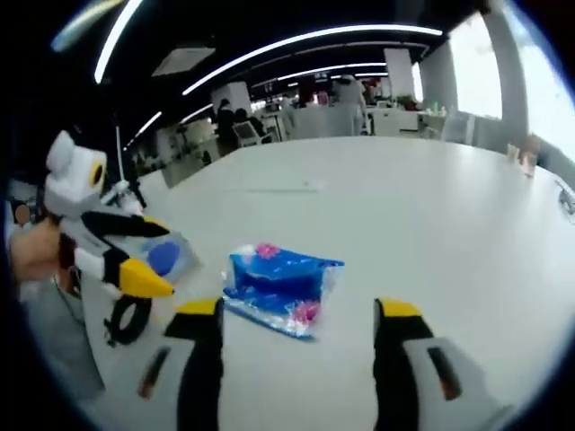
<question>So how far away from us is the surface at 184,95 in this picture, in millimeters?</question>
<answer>The camera is 4014 millimeters from the surface at 184,95.</answer>
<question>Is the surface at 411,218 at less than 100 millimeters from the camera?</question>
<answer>No</answer>
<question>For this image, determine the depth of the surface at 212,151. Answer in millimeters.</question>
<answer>It's roughly 4029 millimeters from the lens.</answer>
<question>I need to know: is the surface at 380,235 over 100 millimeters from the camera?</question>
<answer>Yes</answer>
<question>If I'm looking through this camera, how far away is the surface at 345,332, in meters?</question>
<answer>Estimated at 0.157 meters.</answer>
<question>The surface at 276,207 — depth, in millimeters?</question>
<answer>Depth: 390 millimeters.</answer>
